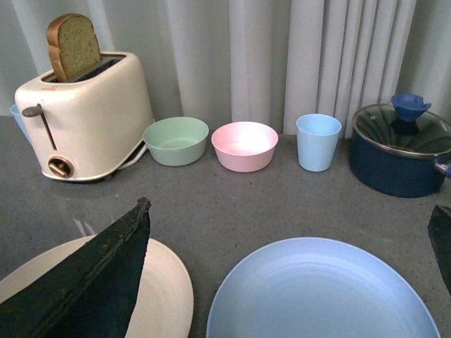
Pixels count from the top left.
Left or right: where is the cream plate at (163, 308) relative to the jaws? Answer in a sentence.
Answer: The answer is left.
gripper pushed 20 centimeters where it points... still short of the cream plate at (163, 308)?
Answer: Nope.
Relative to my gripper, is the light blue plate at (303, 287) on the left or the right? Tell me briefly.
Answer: Hmm, right.
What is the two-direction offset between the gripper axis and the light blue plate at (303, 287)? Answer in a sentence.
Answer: Move the gripper 4.2 centimeters to the right and 27.2 centimeters down.
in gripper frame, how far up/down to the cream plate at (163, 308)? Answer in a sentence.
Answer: The up/down move of the end effector in its own frame that lines it up with the cream plate at (163, 308) is 26.3 centimeters down.
